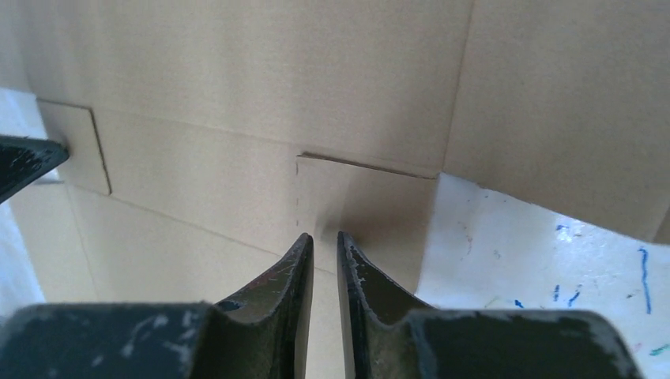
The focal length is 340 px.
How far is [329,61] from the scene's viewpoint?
0.129m

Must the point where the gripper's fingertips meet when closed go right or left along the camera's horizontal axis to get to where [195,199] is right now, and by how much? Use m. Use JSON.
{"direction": "left", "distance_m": 0.073}

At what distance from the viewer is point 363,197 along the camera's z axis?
0.465ft

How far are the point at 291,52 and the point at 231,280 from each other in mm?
132

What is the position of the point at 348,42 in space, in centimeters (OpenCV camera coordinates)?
(0.5, -5.4, 12.3)

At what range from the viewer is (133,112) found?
0.611 feet

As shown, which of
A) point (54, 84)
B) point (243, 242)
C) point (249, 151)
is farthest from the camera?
point (54, 84)

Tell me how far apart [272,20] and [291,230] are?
91 mm

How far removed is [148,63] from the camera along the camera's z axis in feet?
0.558

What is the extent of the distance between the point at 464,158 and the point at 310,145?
0.061 metres

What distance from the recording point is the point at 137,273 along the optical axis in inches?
9.62

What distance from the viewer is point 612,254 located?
0.361ft

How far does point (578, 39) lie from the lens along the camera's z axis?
95 millimetres

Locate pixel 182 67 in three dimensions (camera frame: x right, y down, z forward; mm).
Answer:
(-72, -59, 160)

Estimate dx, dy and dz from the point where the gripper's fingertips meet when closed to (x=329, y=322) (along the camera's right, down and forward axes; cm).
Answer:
(0.1, 4.6, 2.5)

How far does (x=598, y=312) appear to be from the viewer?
11.8cm

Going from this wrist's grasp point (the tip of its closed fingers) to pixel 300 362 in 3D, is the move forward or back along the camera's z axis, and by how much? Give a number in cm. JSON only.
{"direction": "back", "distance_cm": 6.2}

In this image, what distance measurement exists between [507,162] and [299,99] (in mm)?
81

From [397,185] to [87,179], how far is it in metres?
0.216

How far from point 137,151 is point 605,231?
0.731 feet

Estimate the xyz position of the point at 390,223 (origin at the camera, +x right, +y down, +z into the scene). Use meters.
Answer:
(0.023, 0.013, 0.141)

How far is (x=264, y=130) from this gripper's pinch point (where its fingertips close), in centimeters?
5.5

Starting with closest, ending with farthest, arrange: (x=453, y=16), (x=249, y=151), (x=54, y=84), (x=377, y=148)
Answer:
1. (x=453, y=16)
2. (x=377, y=148)
3. (x=249, y=151)
4. (x=54, y=84)

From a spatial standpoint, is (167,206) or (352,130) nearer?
(352,130)

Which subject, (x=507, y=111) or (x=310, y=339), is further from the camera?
(x=310, y=339)

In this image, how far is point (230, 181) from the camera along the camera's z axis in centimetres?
17.1

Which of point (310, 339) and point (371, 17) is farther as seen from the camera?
point (310, 339)
